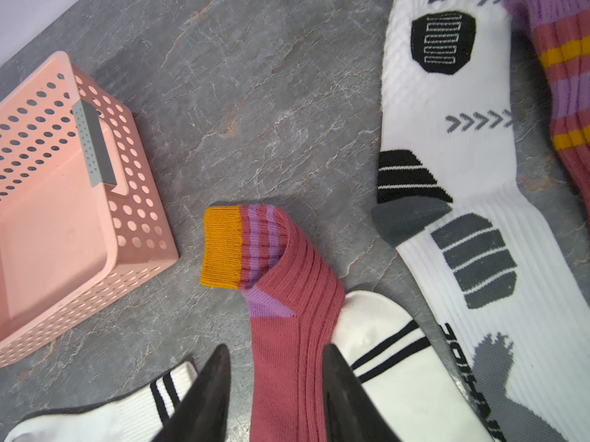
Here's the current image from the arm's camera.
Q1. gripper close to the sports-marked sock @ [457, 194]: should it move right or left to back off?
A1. left

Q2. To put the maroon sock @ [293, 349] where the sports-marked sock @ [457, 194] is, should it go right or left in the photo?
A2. right

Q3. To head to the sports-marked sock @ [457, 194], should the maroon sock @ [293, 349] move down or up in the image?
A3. up

